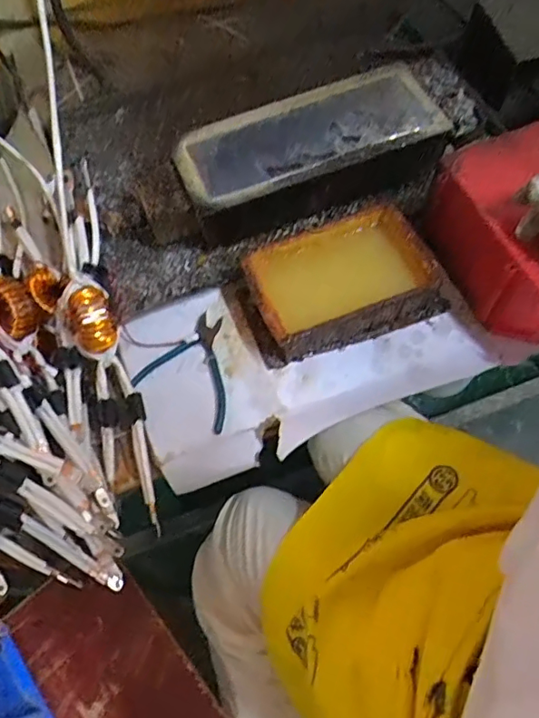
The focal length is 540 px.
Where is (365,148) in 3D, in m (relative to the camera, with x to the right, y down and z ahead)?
(0.122, -0.269, 0.684)

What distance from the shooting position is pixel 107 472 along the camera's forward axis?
2.009 ft

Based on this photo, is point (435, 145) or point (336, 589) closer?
point (336, 589)

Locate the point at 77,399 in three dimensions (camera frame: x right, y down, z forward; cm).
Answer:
(-22.1, 4.7, 61.9)

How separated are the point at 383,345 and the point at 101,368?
33.8cm

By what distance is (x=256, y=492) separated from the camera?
2.370 ft

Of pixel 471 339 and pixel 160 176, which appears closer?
pixel 471 339

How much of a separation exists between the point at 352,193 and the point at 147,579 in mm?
862

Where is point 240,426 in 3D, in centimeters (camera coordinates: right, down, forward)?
(-3.3, 7.8, 61.7)

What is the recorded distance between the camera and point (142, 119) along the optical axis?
0.873m

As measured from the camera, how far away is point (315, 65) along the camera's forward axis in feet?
3.364

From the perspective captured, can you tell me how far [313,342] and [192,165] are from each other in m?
0.286

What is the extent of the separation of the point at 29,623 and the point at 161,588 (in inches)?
19.70

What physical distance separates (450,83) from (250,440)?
1.765 feet

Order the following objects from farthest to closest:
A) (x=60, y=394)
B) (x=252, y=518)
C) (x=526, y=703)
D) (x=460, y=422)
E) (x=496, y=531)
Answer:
(x=460, y=422) > (x=252, y=518) > (x=60, y=394) > (x=496, y=531) > (x=526, y=703)

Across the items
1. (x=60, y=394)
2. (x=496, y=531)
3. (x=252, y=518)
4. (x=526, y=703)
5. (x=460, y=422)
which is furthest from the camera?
(x=460, y=422)

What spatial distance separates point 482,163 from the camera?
603 millimetres

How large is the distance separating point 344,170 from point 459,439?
363mm

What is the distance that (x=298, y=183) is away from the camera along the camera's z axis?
665 mm

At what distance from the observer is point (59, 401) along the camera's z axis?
0.621 m

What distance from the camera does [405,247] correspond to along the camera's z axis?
63.8 centimetres

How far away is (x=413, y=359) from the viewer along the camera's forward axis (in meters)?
0.629

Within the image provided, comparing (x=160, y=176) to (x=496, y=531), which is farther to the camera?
(x=160, y=176)
